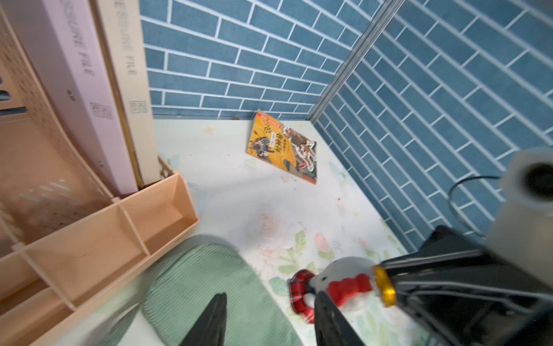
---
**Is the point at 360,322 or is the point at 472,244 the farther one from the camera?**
the point at 360,322

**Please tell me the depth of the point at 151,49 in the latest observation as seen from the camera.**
The camera is 0.357 m from the point at 151,49 in the latest observation.

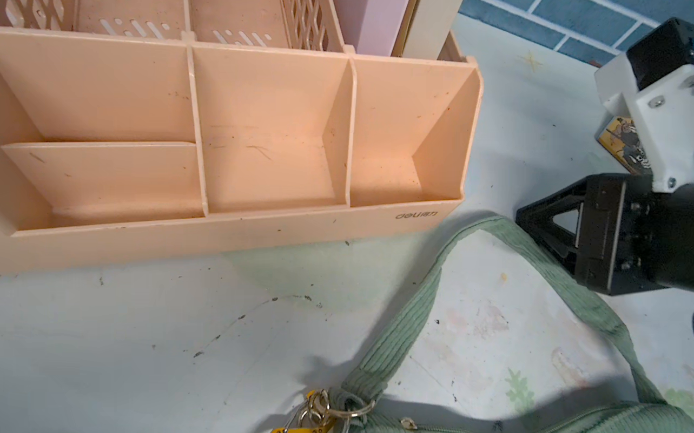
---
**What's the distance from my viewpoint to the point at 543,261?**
Roughly 0.288 m.

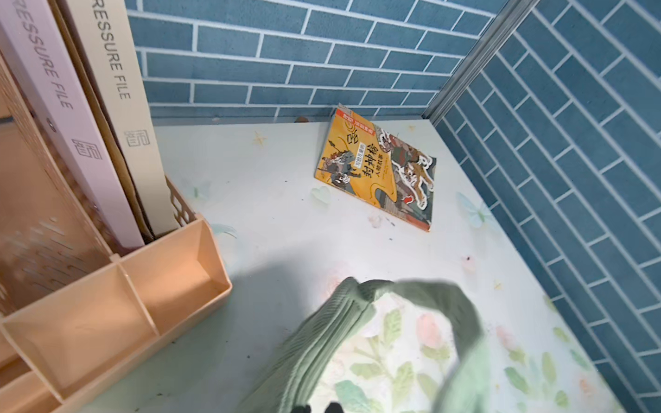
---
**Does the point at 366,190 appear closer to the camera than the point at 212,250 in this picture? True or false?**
False

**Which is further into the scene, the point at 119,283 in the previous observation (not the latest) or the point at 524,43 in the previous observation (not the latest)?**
It would be the point at 524,43 in the previous observation (not the latest).

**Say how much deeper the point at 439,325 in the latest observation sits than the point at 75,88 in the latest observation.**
Just about 0.318 m.

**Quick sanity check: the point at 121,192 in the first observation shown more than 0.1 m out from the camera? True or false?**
True

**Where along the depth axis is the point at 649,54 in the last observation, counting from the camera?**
Close to 0.497 m.

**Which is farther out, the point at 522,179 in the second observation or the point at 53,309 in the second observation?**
It would be the point at 522,179 in the second observation.

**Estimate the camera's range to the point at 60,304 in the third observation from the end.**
The point at 60,304 in the third observation from the end sits about 0.212 m away.

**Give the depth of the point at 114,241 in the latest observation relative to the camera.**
About 0.266 m from the camera.

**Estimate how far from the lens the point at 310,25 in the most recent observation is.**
The depth is 0.471 m.

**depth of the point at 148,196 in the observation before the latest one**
0.209 m.

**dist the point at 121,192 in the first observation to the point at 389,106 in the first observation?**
Approximately 0.710 m.

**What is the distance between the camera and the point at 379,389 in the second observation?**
Close to 0.209 m.

